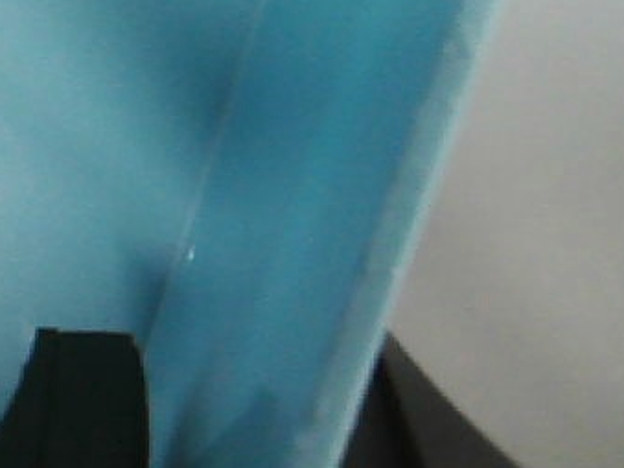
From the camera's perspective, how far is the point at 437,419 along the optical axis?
0.299ft

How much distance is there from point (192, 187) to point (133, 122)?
1.6 centimetres

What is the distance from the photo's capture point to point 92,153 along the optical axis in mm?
155

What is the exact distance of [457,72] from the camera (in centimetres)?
8.0

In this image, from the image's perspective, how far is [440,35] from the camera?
8.1cm

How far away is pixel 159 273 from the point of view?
6.29 inches

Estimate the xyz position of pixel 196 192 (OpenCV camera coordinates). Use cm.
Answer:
(-2.1, -0.7, 16.1)

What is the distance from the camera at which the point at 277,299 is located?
0.10 m

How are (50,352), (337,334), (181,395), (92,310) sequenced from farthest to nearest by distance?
(92,310), (181,395), (50,352), (337,334)

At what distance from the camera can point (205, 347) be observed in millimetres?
126

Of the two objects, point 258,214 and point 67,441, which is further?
point 258,214

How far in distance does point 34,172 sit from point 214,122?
33 mm

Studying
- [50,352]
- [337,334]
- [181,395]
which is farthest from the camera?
[181,395]

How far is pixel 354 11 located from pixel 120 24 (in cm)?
5.8

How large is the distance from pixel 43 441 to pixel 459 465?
0.04 metres

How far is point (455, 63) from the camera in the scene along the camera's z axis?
3.14 inches

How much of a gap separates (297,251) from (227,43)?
70 millimetres

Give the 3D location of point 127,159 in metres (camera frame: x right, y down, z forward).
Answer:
(-0.032, -0.013, 0.157)

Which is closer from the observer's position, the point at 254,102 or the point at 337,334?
the point at 337,334

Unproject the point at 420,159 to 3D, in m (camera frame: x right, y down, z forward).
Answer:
(0.009, -0.007, 0.080)

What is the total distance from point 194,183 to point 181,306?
0.02 meters

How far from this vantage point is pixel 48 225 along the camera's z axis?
154mm
